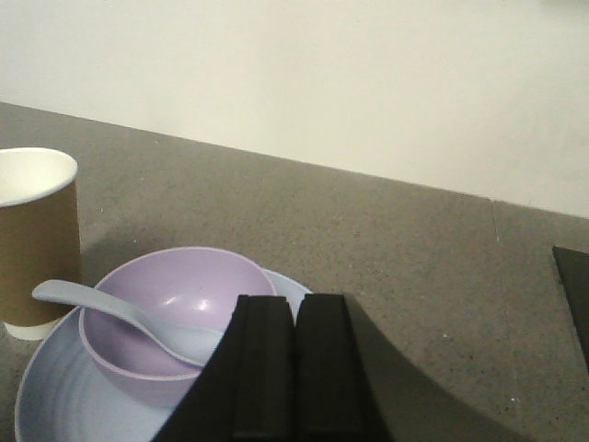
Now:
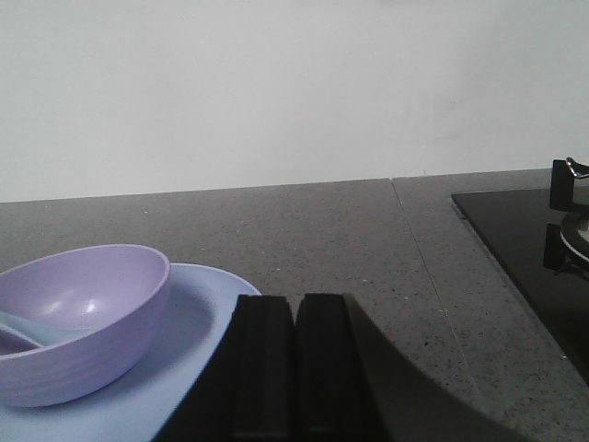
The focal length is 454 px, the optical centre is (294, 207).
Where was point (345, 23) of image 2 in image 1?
[495, 32]
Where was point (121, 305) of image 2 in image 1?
[224, 307]
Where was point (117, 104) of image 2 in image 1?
[239, 61]
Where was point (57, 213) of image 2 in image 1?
[166, 154]
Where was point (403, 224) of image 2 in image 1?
[494, 270]
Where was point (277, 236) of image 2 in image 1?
[366, 248]
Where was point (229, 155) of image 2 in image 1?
[334, 135]
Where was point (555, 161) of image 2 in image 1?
out of view
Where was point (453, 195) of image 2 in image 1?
[554, 248]
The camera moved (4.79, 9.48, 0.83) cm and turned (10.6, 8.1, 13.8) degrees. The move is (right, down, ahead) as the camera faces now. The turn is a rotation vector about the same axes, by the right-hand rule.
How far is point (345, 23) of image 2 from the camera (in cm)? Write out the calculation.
Match in image 1: (495, 32)
Lens distortion: small
With the camera's turn undone = (495, 32) rotated by (-10.6, -8.1, -13.8) degrees = (381, 97)
Shift in y = 97 − 23 = 74 px
Pixels from centre = 97 − 207 = -110 px
Depth = (focal length × move down − pixels from centre × move ahead) ÷ shift = (454 × 9.48 − (-110) × 0.83) ÷ 74 = (4303.92 − (-91.3)) ÷ 74 = 4395.22 ÷ 74 = 59.4 cm
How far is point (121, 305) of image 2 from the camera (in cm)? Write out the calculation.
Match in image 1: (224, 307)
Lens distortion: small
With the camera's turn undone = (224, 307) rotated by (-10.6, -8.1, -13.8) degrees = (189, 428)
Shift in y = 428 − 305 = 123 px
Pixels from centre = 428 − 207 = 221 px
Depth = (focal length × move down − pixels from centre × move ahead) ÷ shift = (454 × 9.48 − 221 × 0.83) ÷ 123 = (4303.92 − 183.43) ÷ 123 = 4120.49 ÷ 123 = 33.5 cm
